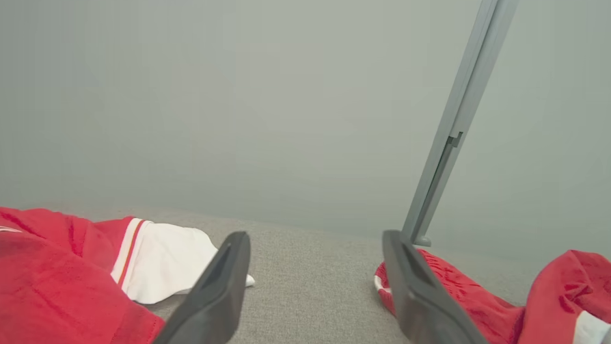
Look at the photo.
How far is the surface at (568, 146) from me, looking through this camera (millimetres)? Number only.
714
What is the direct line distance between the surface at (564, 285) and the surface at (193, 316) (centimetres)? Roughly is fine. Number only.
34
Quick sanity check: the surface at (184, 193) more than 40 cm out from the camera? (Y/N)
Y.
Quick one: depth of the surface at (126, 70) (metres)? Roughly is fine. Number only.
0.64
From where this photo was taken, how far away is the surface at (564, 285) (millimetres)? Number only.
284
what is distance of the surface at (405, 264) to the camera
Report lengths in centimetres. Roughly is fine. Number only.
8
